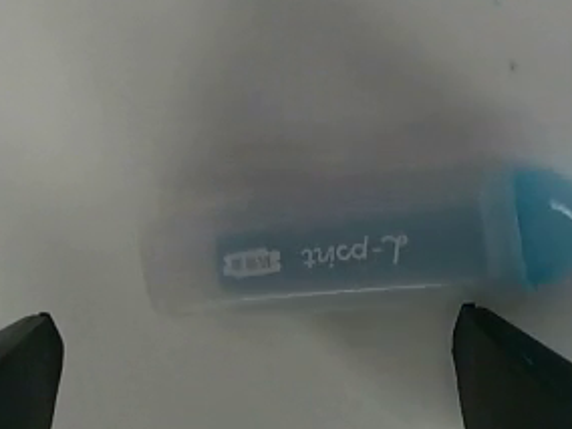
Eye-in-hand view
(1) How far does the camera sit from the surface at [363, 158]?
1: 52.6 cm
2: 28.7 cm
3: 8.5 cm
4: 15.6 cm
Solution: 4
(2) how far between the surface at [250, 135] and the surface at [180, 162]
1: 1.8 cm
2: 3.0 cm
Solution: 1
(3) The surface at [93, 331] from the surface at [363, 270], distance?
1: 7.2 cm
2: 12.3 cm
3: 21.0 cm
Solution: 1
